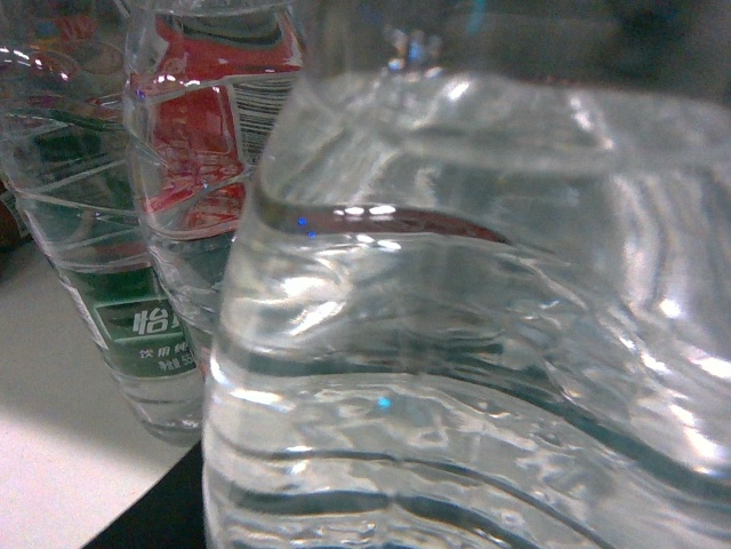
I'd like the distance from the camera to pixel x=173, y=223. -> Somewhere near 11.7 cm.
distance from pixel x=23, y=517 to pixel x=199, y=467? -> Close to 19.4 cm.
How far is pixel x=123, y=275 to pixel x=173, y=223? -> roughly 5.5 cm
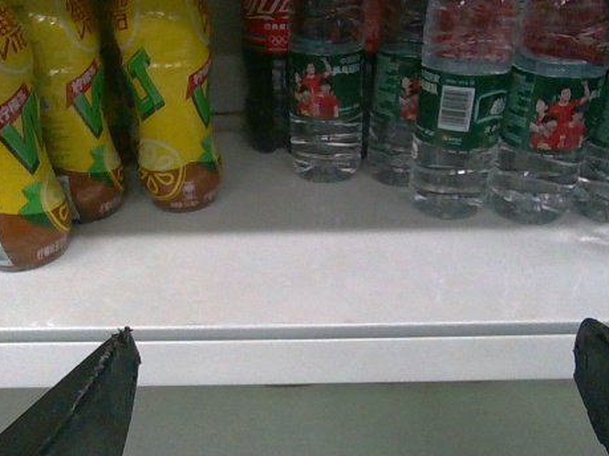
I'd like the distance from the camera to pixel x=147, y=166. -> Somewhere near 41.1 cm.
distance from pixel x=122, y=78 to pixel x=378, y=297? -> Close to 26.3 cm.
How far is pixel x=171, y=163 to pixel x=511, y=439? -> roughly 42.9 cm
